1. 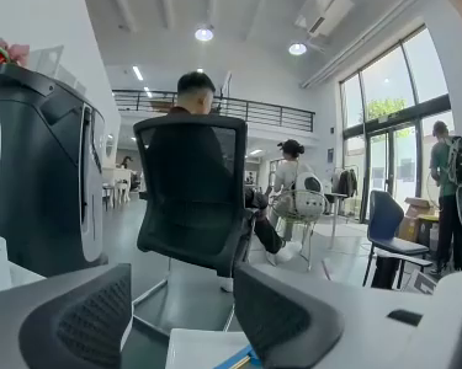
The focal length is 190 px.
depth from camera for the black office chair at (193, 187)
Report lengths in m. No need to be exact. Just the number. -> 0.7
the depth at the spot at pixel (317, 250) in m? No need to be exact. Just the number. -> 2.7
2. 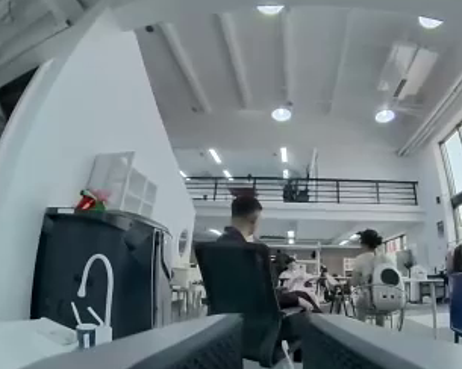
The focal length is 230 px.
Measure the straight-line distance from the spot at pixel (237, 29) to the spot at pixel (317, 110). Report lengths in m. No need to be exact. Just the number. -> 3.7
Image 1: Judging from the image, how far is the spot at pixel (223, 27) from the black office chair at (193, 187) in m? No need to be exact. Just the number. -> 7.2
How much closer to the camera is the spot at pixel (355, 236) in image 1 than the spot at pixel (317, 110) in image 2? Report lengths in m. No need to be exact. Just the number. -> 3.6
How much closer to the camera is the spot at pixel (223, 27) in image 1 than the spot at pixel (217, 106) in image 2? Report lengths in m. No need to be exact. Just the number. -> 2.7
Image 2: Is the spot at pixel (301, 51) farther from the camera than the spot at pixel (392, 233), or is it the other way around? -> spot at pixel (392, 233)
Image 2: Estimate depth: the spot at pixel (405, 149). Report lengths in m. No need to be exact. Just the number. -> 6.1
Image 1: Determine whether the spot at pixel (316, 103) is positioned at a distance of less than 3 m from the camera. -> No
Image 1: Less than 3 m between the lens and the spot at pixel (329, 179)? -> No
